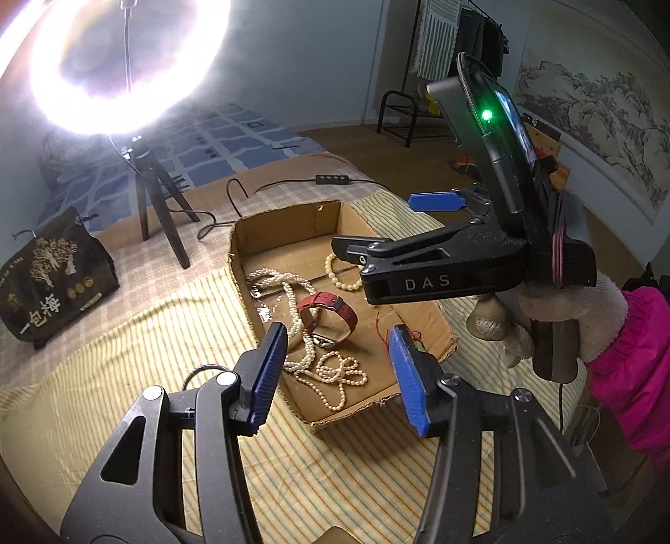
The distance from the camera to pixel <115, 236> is 36.8 centimetres.
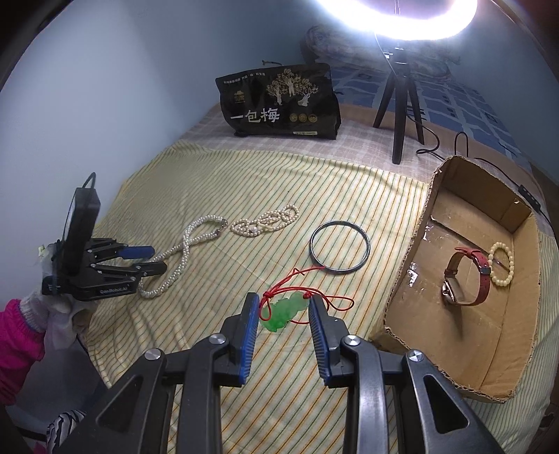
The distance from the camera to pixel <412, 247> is 16.6 centimetres.
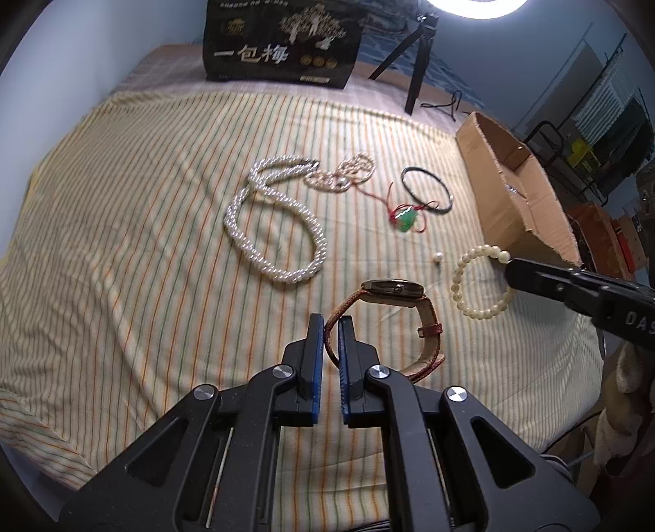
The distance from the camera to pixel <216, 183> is 20.6 centimetres.
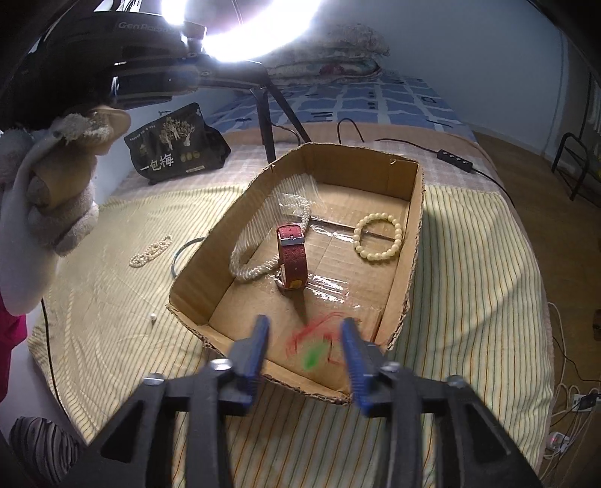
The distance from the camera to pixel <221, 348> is 14.7 centimetres.
